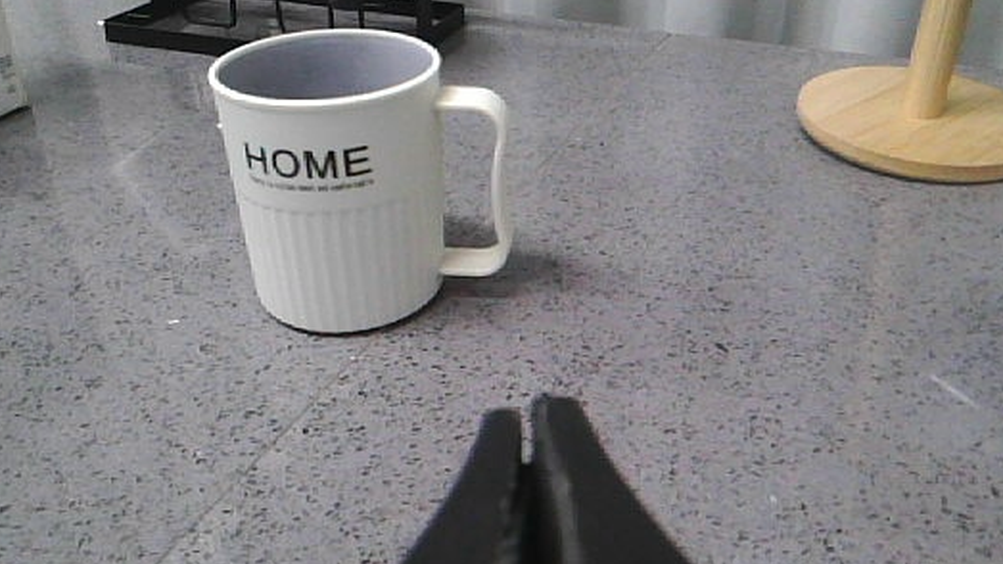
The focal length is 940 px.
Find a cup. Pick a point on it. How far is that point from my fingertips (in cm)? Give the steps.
Where the fingertips would meet: pixel (540, 475), depth ~ 11.7 cm
Cup: pixel (332, 114), depth ~ 31.2 cm
Ahead = object depth - fingertip depth = 31.2 - 11.7 = 19.5 cm
Right of the fingertips ~ -6.4 cm
Down from the fingertips ~ -6.6 cm
Total distance = sqrt(ahead**2 + right**2 + down**2) = sqrt(19.5**2 + (-6.4)**2 + (-6.6)**2) = 21.6 cm
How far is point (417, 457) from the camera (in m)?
0.303
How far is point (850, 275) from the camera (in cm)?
39.8
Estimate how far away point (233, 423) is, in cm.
31.8
